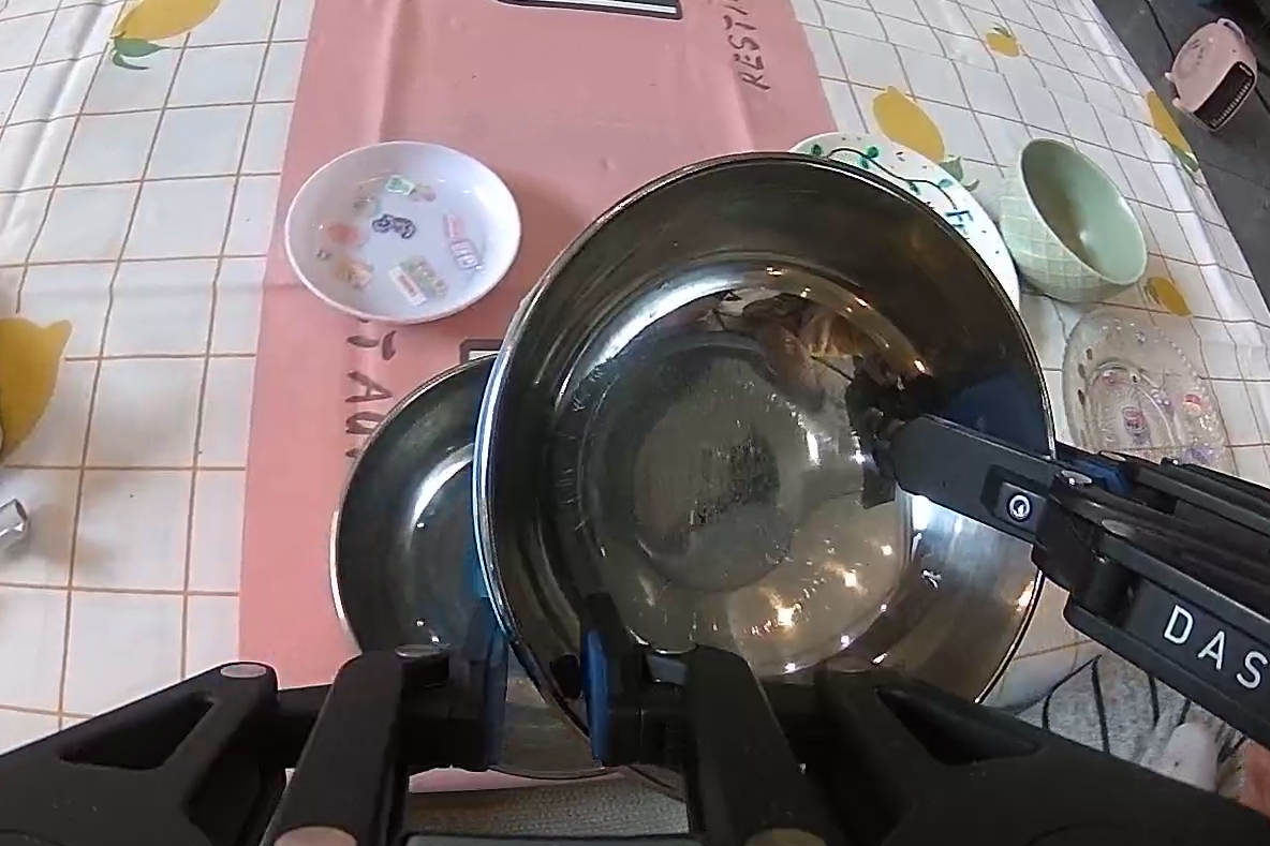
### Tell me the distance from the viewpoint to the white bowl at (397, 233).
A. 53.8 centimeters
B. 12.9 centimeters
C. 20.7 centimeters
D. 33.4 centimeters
D. 33.4 centimeters

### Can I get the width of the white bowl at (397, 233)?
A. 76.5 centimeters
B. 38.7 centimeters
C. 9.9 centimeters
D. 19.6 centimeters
C. 9.9 centimeters

